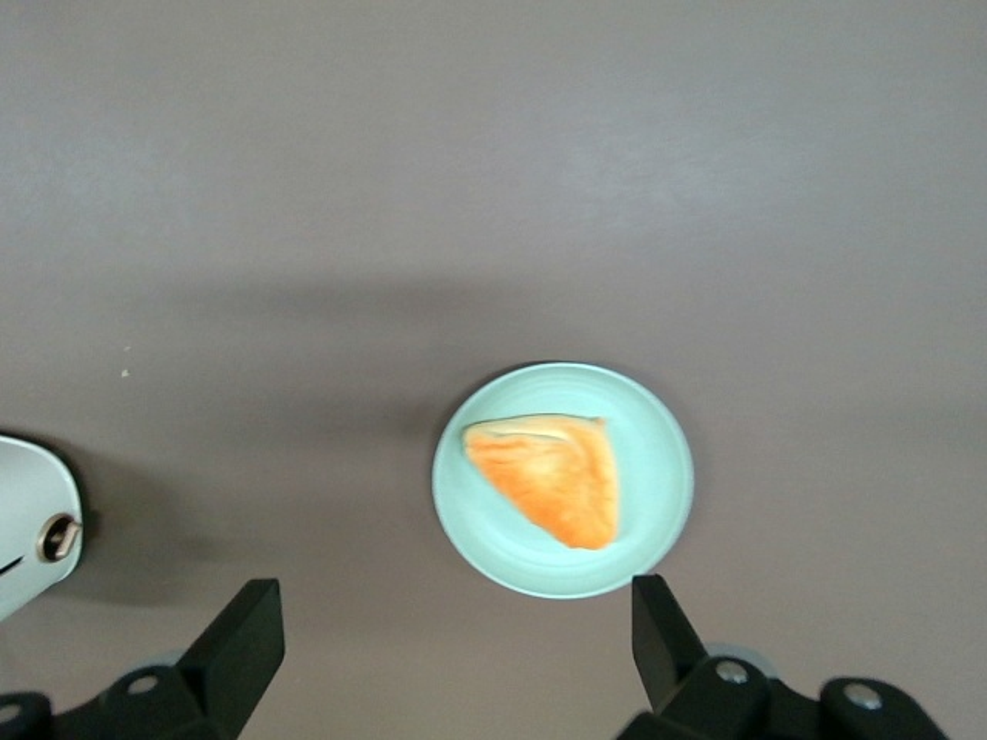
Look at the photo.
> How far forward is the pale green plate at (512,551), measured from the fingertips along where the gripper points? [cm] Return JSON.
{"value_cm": 32.1}
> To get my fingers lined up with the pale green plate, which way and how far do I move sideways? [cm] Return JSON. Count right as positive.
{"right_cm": 1.8}
